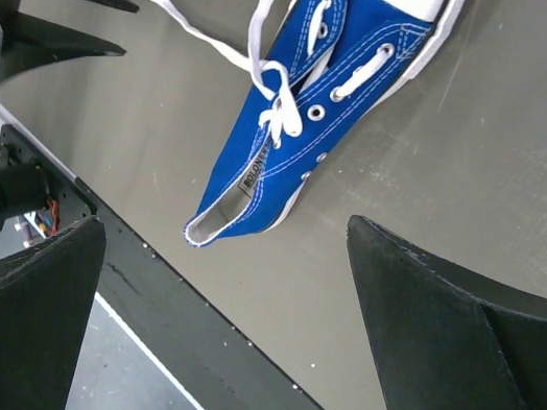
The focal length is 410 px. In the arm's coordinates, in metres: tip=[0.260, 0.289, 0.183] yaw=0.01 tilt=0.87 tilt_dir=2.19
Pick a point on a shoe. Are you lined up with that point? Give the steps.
Shoe: pixel (376, 7)
Spot straight below the gripper: (364, 159)
Error right in the picture ≈ 0.014 m
Error up in the picture ≈ 0.093 m
Picture right, in the arm's axes = (cos(yaw), sin(yaw)) = (cos(0.01), sin(0.01)) = (1.000, 0.010)
Picture up, in the arm's axes = (-sin(yaw), cos(yaw)) = (-0.010, 1.000)
Move = error right × picture right + error up × picture up = 0.014 × (1.000, 0.010) + 0.093 × (-0.010, 1.000) = (0.013, 0.093) m
Goal = tip + move = (0.260, 0.289) + (0.013, 0.093) = (0.273, 0.382) m
Length of the move = √(0.013² + 0.093²) = 0.094 m
Lined up (within 0.02 m)? 0.094 ≥ 0.02, so no
